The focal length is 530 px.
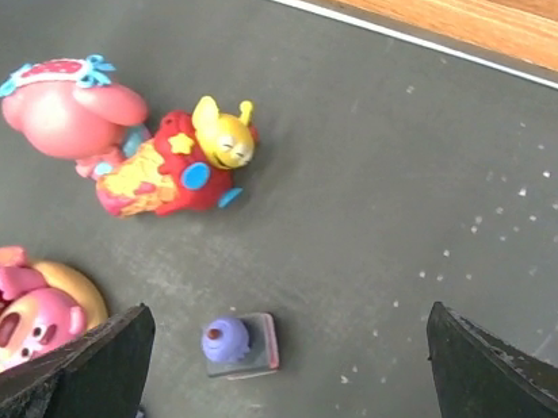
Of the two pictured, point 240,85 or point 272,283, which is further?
point 240,85

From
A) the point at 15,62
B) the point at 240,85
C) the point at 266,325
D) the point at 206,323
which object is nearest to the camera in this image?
the point at 266,325

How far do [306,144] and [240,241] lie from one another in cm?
5.2

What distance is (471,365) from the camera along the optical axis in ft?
0.359

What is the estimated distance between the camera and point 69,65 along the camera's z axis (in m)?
0.212

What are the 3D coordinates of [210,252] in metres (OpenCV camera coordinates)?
(-0.030, 0.019, 0.234)

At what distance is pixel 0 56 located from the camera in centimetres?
29.4

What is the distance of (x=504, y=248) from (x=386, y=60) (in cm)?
9.7

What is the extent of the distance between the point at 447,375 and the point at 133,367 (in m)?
0.078

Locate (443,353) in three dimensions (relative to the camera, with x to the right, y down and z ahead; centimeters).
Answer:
(4.2, 3.7, 13.2)

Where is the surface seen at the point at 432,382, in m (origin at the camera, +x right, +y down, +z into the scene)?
(0.059, 0.067, 0.197)

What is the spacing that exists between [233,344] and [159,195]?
0.069 metres

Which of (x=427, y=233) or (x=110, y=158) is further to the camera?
(x=110, y=158)

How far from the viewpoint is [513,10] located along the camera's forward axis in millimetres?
214

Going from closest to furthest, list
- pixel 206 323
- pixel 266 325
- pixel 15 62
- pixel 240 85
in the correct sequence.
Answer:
1. pixel 266 325
2. pixel 206 323
3. pixel 240 85
4. pixel 15 62

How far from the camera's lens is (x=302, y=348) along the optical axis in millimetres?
213

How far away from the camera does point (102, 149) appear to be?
0.743 ft

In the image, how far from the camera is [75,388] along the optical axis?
0.318 feet

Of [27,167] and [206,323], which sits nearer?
[206,323]

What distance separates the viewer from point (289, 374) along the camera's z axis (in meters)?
0.212

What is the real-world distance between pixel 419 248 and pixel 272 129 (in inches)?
3.31

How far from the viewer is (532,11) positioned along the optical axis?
0.693ft

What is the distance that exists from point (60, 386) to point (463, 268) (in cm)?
15.9
